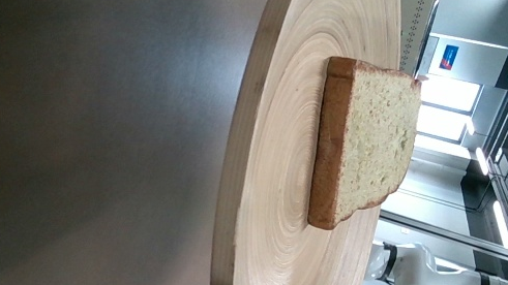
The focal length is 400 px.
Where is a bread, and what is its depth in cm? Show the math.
Pixel: (363, 143)
Edges: (355, 211), (376, 67)
Size in pixels = √((376 − 355)² + (211 − 67)²) = 146 px
Real size ≈ 10.1 cm
Depth = focal length × real size ÷ size in pixels = 400 × 10.1 ÷ 146 = 27.7 cm
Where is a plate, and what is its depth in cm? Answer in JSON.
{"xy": [271, 234], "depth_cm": 22.9}
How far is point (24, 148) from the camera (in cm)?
17.5
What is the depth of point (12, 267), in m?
0.19
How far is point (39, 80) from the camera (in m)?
0.17
